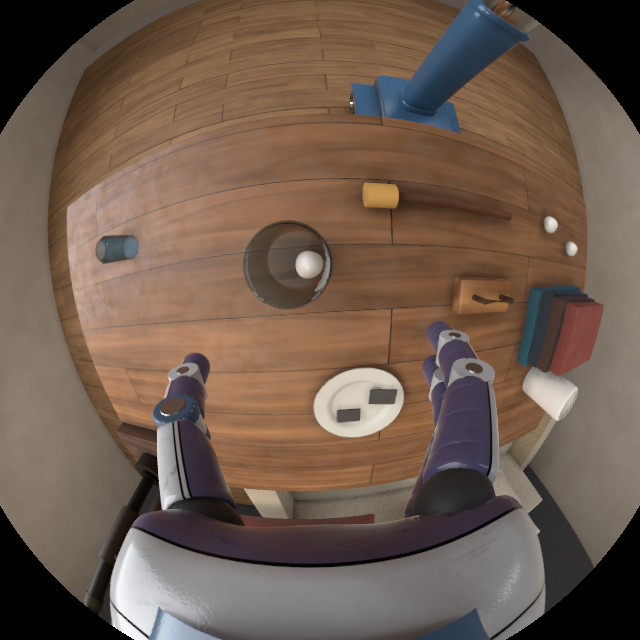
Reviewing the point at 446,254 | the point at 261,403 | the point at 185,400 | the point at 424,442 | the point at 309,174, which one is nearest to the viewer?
the point at 185,400

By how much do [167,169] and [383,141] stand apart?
0.353 metres

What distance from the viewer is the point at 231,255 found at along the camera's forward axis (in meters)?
0.306

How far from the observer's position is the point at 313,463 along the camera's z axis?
453mm

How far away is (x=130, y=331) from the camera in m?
0.339

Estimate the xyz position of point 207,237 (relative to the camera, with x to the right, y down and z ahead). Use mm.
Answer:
(-172, -126, 295)

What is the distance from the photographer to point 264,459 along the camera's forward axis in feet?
1.468

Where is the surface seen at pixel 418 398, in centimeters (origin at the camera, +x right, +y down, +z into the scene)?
(19.8, 15.8, 39.9)

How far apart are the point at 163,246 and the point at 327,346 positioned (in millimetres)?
325

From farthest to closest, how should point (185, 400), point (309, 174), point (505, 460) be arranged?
point (505, 460) → point (309, 174) → point (185, 400)

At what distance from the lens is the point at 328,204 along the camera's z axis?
0.287m

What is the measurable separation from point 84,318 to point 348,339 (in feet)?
2.038

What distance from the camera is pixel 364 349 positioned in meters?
0.359

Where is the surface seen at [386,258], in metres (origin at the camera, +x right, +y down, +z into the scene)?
(0.099, -0.092, 0.314)

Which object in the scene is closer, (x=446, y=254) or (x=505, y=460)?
(x=446, y=254)

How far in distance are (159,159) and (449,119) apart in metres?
1.179

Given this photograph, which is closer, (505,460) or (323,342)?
(323,342)

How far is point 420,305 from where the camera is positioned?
0.338m

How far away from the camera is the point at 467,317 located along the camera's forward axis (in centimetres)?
34.7

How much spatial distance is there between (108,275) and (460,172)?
26.96 inches

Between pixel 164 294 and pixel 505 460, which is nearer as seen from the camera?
pixel 164 294

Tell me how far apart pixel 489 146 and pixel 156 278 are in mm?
661

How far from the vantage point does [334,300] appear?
0.332 meters
